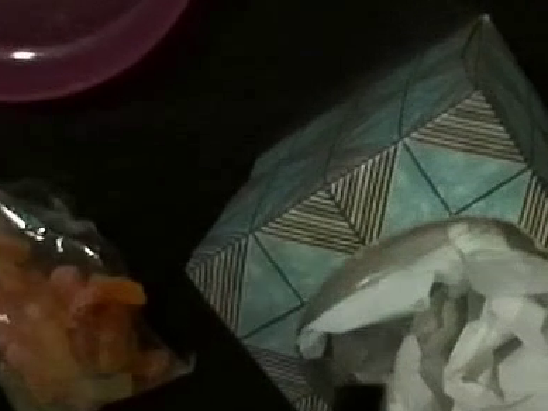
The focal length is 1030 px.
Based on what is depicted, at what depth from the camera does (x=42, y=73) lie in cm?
45.0

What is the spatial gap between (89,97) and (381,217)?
7.36 inches

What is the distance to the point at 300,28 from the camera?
43.3cm

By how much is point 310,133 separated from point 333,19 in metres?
0.06

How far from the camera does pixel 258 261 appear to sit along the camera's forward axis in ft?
1.07

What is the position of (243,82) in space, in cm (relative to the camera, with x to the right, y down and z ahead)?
(-1.1, -5.0, 44.5)

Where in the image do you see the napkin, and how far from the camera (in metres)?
[500,349], 0.303 metres

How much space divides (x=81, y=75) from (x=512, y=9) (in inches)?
6.86

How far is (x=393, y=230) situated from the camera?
1.031ft

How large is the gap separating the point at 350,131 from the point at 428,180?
55mm

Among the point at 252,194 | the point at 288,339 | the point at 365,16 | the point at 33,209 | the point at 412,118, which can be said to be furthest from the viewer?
the point at 33,209

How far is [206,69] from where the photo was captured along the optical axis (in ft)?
1.46

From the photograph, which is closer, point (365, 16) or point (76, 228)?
point (365, 16)

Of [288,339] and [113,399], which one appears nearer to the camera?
[288,339]

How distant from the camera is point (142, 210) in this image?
47.4cm

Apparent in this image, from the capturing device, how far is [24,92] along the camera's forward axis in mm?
448

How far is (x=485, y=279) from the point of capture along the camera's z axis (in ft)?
0.97

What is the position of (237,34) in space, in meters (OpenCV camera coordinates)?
(-0.013, -0.069, 0.439)
